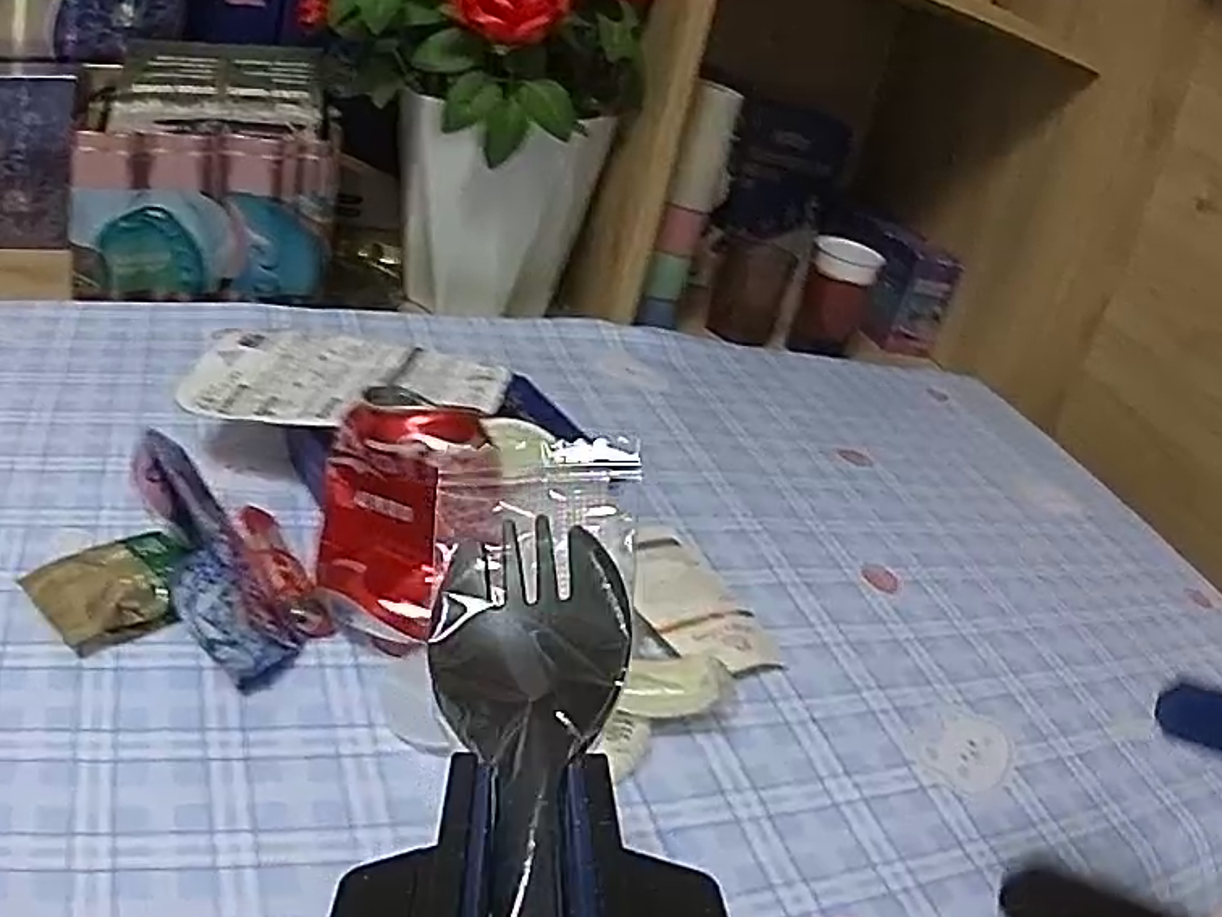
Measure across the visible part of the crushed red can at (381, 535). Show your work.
Real size ≈ 9.1 cm
Opposite edges: (352, 614), (430, 407)
Apparent size = √((430 − 352)² + (614 − 407)²) = 221 px
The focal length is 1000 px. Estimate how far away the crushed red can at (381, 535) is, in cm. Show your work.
Distance from the camera = focal length × real size ÷ apparent size = 1000 × 9.1 ÷ 221 = 41.2 cm
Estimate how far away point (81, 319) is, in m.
0.638
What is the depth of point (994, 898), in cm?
37.0
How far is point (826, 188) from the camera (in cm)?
107.2
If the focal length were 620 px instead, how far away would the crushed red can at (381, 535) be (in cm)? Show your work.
Distance from the camera = focal length × real size ÷ apparent size = 620 × 9.1 ÷ 221 = 25.5 cm
